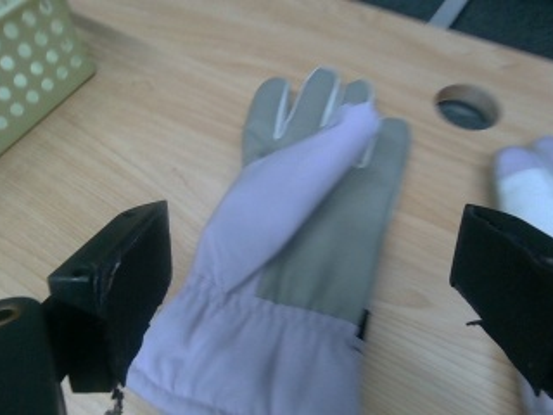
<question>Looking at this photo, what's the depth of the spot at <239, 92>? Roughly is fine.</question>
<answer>31 centimetres</answer>
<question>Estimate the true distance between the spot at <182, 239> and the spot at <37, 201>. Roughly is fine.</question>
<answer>11 centimetres</answer>
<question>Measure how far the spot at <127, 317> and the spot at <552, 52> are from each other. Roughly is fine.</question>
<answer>156 centimetres</answer>
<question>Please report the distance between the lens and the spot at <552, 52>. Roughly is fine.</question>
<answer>121 centimetres</answer>
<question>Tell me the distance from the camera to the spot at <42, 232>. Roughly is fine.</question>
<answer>25 centimetres</answer>
